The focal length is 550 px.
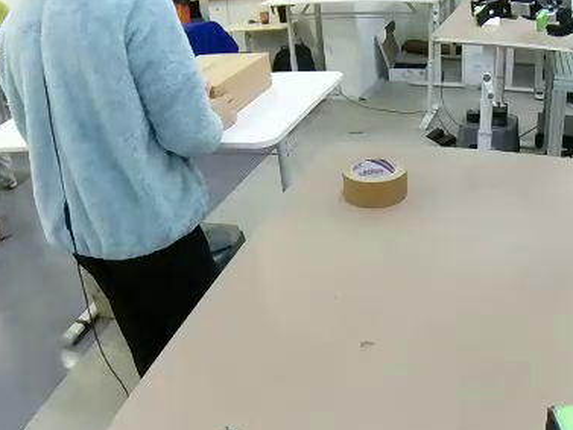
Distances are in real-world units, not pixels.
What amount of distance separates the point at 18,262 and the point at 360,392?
2.620 meters

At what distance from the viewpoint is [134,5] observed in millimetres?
847

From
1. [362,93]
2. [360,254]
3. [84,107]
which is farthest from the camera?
[362,93]

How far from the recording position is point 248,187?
3079 mm

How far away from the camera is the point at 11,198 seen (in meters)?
3.499

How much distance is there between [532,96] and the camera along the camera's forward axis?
401.8 centimetres

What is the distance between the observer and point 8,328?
87.13 inches

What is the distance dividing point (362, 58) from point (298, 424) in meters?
3.667

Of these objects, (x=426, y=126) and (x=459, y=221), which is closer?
(x=459, y=221)

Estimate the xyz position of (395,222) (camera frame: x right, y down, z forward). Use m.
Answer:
(0.170, 0.011, 0.848)

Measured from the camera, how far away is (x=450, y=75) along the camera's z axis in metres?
4.392

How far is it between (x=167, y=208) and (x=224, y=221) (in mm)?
1768

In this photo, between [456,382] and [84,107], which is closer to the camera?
[456,382]

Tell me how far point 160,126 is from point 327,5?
10.011 ft

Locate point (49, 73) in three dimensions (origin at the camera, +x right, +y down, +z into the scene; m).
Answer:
(-0.409, -0.247, 0.871)

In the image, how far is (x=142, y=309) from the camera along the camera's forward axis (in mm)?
1167

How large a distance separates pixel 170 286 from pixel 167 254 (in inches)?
3.16

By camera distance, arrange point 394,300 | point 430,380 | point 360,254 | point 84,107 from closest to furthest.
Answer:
1. point 430,380
2. point 394,300
3. point 360,254
4. point 84,107

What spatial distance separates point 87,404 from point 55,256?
113.7 centimetres

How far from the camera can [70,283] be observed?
243.8 centimetres

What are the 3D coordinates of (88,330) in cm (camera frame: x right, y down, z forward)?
(-82.0, 45.3, 213.4)

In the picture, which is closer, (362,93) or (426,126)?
(426,126)

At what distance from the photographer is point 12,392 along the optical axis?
1.856 m
